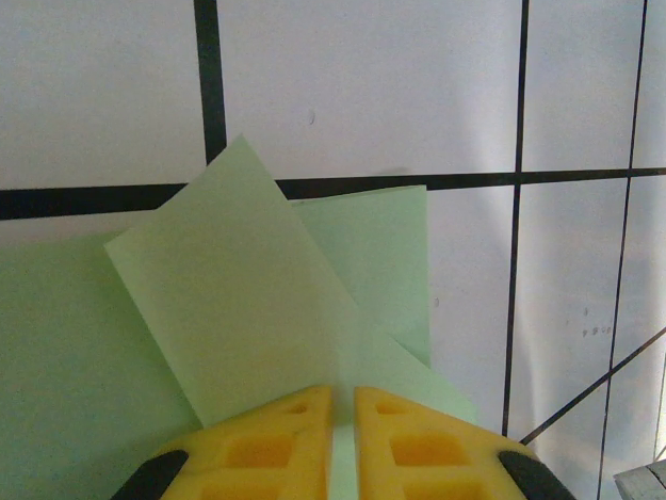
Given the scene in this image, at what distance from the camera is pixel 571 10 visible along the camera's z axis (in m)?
0.142

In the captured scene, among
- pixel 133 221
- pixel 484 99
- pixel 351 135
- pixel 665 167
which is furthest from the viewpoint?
pixel 665 167

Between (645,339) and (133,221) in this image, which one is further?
(645,339)

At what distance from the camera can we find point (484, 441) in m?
0.067

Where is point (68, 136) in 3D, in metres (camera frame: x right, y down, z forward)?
(-0.037, -0.016, 0.059)

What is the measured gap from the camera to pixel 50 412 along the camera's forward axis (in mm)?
62

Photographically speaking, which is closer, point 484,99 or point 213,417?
point 213,417

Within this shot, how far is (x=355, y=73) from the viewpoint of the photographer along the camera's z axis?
0.089 meters

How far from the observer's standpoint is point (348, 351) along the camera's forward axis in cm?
9.5

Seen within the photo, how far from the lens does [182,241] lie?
0.070 metres

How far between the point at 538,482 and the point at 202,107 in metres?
0.076

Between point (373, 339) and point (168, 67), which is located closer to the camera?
point (168, 67)

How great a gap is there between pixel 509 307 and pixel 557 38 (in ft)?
0.298

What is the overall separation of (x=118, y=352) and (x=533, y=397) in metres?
0.151

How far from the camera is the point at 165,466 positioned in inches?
2.36

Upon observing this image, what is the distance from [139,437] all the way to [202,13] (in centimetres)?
7.1

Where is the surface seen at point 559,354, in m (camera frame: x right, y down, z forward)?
(0.093, 0.043, 0.170)

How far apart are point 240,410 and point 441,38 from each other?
97 mm

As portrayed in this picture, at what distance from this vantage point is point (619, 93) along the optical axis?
0.576ft

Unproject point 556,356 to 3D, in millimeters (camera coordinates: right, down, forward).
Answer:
(90, 43, 169)

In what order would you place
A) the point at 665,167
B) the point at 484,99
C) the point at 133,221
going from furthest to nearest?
the point at 665,167 > the point at 484,99 > the point at 133,221

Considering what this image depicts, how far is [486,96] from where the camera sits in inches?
4.66

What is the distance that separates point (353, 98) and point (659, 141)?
0.674ft
